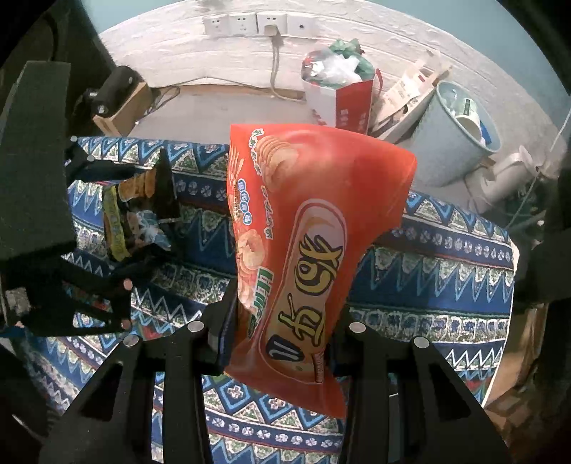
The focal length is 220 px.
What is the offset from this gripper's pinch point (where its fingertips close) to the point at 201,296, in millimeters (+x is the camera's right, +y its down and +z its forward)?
(-63, 18, 41)

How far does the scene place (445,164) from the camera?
0.454 metres

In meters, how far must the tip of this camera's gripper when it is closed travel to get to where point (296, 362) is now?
0.057

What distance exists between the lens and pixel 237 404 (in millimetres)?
146

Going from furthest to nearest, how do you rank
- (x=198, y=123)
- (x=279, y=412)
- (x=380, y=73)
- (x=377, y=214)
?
(x=198, y=123) → (x=380, y=73) → (x=279, y=412) → (x=377, y=214)

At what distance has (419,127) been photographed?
48.3 centimetres

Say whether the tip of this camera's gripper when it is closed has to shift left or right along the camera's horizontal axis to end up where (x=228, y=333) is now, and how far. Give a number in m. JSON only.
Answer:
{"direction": "left", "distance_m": 0.020}

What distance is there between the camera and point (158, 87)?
0.706 meters

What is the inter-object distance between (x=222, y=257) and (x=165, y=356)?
0.377ft

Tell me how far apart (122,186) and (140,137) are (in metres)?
0.753

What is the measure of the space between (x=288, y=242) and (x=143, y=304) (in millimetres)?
171

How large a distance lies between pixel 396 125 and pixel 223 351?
65.2cm

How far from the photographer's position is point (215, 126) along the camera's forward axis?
661 mm

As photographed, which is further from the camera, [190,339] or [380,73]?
[380,73]

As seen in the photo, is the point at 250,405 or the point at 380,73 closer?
the point at 250,405

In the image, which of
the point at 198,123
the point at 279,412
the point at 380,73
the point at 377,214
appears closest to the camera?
the point at 377,214

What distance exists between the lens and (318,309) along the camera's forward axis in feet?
0.232

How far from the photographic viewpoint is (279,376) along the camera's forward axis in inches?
3.08

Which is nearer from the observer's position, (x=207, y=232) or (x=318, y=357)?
(x=318, y=357)

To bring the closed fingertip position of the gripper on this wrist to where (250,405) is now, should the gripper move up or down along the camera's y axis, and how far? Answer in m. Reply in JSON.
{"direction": "down", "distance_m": 0.114}

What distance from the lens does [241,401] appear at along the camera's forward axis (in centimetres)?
14.7

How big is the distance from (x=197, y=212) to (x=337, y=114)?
1.378ft

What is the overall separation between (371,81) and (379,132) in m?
0.207

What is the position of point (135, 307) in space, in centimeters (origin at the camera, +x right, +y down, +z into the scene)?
(-13.3, 7.2, 16.8)

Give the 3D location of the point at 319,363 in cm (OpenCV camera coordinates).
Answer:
(1.6, 5.1, 7.3)

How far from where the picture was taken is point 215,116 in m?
0.673

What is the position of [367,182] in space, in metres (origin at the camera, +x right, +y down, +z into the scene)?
(0.029, -0.016, 0.065)
